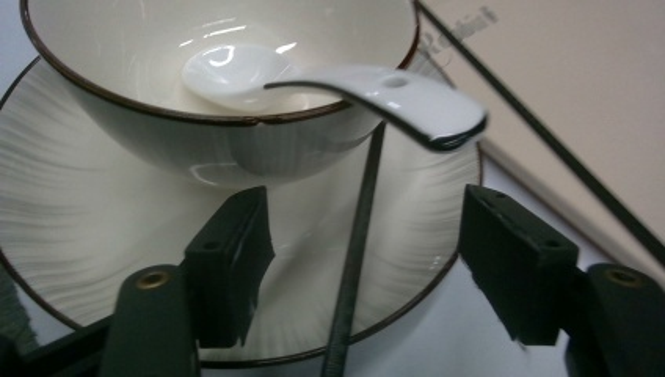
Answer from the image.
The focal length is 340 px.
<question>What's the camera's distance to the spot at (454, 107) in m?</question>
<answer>0.068 m</answer>
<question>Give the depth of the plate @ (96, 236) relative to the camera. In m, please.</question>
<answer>0.123 m</answer>
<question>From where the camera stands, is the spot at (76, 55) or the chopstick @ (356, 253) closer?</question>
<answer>the spot at (76, 55)</answer>
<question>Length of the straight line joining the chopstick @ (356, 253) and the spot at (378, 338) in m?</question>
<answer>0.032 m</answer>
